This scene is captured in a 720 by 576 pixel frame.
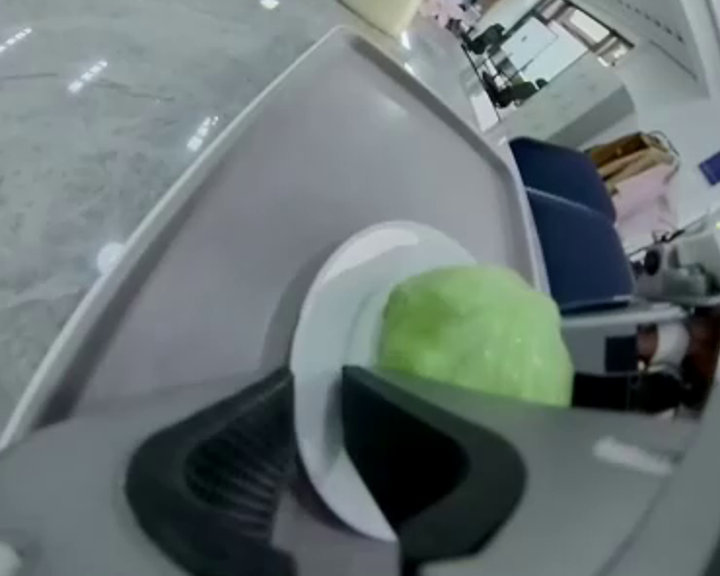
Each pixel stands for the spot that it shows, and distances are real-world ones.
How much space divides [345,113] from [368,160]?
4.3cm

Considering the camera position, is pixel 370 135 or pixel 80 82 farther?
pixel 370 135

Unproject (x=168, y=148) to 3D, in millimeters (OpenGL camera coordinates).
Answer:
(-98, 70, -119)

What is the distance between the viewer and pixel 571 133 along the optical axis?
9.785ft

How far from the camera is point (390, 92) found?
24.6 centimetres

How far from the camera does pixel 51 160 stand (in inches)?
3.13

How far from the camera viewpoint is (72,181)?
0.086 m

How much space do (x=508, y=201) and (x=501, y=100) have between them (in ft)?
16.980

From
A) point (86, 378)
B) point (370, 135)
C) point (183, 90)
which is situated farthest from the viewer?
point (370, 135)

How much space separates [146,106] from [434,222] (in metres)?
0.207

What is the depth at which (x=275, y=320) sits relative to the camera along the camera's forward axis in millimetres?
125

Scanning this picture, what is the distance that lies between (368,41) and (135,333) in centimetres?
31.0

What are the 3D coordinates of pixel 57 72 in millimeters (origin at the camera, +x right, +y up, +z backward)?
(-165, 112, -81)

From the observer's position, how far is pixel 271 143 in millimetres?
144

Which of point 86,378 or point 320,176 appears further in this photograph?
point 320,176

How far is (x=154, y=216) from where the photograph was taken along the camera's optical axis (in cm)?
8.4

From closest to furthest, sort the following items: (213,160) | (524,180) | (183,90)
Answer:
1. (213,160)
2. (183,90)
3. (524,180)

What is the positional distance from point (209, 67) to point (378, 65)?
17.7cm

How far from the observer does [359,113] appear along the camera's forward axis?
203 mm

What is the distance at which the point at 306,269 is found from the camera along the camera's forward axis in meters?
0.140

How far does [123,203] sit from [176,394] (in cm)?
8.5

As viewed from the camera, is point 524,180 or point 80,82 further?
point 524,180

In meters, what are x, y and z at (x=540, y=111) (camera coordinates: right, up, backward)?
(2.533, 2.220, -3.301)
